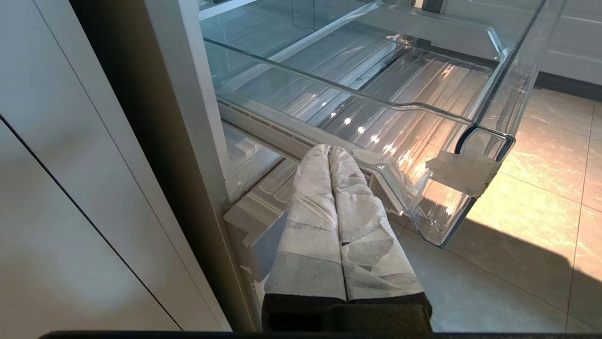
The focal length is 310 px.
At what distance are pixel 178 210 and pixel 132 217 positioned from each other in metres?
0.101

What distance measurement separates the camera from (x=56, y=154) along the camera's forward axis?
0.223 metres

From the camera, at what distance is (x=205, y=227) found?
41.0 cm

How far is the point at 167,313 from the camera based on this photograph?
426 mm

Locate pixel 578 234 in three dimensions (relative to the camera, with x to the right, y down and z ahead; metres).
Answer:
(1.196, 0.261, 1.300)

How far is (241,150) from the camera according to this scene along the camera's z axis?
38.9 cm

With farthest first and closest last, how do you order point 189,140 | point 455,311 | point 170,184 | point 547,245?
point 547,245 → point 455,311 → point 170,184 → point 189,140

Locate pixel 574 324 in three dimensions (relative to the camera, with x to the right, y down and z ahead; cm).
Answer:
(94.6, 51.8, 104.6)

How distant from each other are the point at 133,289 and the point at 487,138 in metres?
0.376

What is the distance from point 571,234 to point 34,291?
68.54 inches

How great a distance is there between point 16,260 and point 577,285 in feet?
5.225

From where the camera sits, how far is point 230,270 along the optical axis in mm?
463

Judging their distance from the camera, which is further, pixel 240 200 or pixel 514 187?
pixel 514 187

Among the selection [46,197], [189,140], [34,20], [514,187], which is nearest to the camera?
[34,20]

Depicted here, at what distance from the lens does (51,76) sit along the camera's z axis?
0.201 meters

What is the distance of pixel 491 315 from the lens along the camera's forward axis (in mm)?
1067

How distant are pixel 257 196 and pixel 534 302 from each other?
47.86 inches

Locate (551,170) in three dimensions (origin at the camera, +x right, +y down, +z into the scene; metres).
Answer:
(1.303, -0.012, 1.570)

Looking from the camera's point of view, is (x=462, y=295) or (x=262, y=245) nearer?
(x=262, y=245)

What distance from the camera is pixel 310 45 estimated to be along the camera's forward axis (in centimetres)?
50.9

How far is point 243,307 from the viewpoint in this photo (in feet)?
1.862

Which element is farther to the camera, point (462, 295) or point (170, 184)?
point (462, 295)

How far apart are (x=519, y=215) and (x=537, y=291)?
36.3 cm
